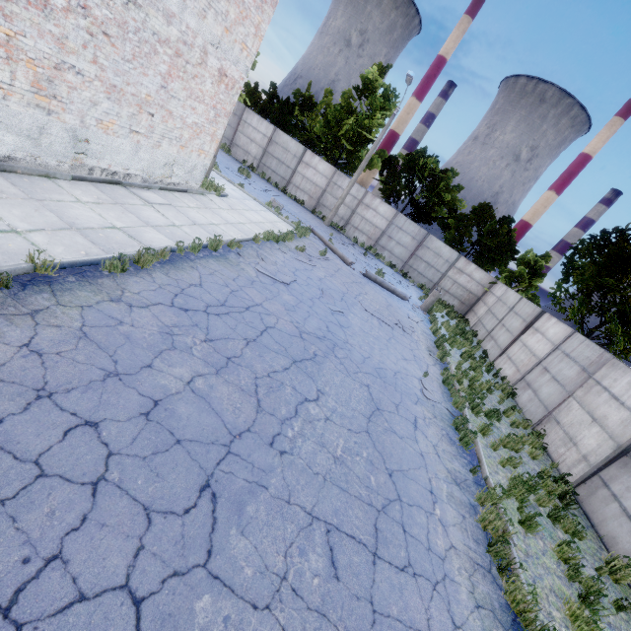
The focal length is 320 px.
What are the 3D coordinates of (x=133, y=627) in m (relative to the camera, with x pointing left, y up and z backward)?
(1.42, -2.43, -2.46)

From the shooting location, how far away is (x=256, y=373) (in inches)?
225

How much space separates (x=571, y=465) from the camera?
972cm

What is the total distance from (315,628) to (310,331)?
578 cm

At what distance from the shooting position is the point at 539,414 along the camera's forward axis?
12.1 metres

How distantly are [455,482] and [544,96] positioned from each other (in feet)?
320

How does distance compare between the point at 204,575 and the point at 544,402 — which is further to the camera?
the point at 544,402

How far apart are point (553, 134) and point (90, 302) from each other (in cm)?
10101

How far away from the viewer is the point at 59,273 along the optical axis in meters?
5.00

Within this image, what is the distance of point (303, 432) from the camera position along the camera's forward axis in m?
5.17

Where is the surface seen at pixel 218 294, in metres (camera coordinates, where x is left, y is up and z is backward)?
(2.21, 0.48, -7.19)

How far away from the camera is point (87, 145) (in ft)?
25.2

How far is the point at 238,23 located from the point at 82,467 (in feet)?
38.9

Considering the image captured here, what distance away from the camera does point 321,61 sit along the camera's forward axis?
262 feet

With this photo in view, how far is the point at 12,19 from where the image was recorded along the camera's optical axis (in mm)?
5297

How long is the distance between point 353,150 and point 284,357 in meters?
23.8

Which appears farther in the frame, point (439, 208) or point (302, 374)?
point (439, 208)

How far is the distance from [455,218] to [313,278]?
18972 millimetres

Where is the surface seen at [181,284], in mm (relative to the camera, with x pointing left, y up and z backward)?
(2830, 658, -6684)

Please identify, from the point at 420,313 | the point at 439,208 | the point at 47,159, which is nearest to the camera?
the point at 47,159

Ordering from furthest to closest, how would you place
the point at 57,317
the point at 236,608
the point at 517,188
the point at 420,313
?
the point at 517,188, the point at 420,313, the point at 57,317, the point at 236,608

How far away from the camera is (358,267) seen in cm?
1827

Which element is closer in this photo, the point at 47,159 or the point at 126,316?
the point at 126,316
